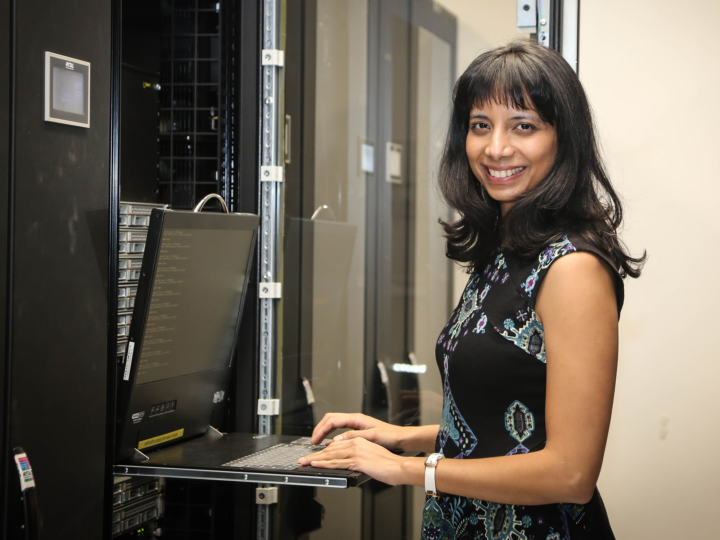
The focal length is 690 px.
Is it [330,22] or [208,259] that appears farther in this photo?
[330,22]

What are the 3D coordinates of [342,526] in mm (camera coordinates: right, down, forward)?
(-53, 799, 2158)

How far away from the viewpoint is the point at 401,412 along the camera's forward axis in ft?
7.32

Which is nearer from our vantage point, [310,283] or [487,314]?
[487,314]

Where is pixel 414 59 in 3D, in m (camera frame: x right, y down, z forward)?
(0.18, -0.70, 2.31)

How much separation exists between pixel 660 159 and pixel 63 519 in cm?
172

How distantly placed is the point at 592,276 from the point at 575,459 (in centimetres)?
29

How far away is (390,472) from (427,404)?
0.94 m

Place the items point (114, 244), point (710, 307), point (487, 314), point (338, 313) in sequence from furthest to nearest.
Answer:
1. point (338, 313)
2. point (710, 307)
3. point (114, 244)
4. point (487, 314)

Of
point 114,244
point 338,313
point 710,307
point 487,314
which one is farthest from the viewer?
point 338,313

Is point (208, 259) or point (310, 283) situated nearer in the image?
point (208, 259)

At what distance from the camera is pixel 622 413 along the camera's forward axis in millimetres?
1961

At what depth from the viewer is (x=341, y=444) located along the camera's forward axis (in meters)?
1.46

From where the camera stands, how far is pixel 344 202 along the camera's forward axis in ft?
7.29

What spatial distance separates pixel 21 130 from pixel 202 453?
83 centimetres

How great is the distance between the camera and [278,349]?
208 centimetres

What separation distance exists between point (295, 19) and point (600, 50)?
89cm

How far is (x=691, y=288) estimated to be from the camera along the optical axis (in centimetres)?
190

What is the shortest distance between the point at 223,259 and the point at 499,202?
713 millimetres

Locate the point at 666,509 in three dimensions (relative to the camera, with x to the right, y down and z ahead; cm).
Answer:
(85, 66, 192)

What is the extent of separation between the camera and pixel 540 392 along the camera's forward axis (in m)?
1.20

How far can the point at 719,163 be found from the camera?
1.86m

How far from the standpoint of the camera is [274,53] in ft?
6.68
